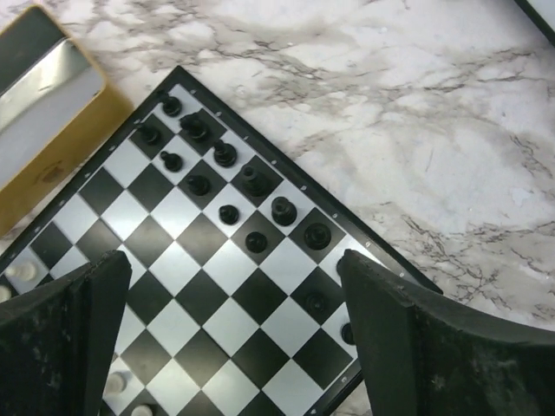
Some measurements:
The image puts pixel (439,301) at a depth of 9.4 cm.
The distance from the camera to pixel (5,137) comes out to 34.6 cm.
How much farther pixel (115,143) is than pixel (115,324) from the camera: 18.9 cm.
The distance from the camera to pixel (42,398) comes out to 8.1 cm.
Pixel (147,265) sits 29.5 cm from the camera.
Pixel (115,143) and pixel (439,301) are 29.6 cm apart.
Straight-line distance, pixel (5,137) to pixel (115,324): 32.3 cm.
